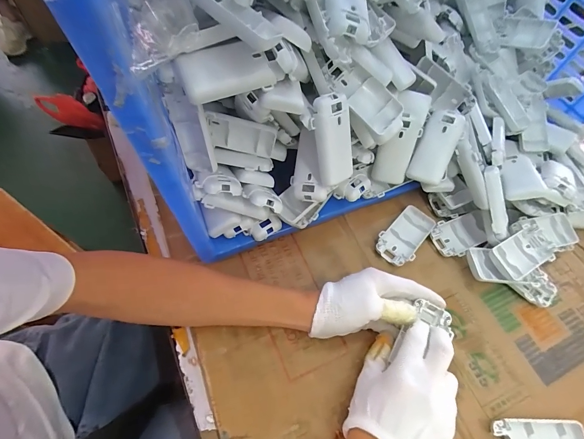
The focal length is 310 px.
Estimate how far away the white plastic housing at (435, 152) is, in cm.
40.8
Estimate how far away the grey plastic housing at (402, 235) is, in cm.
43.0
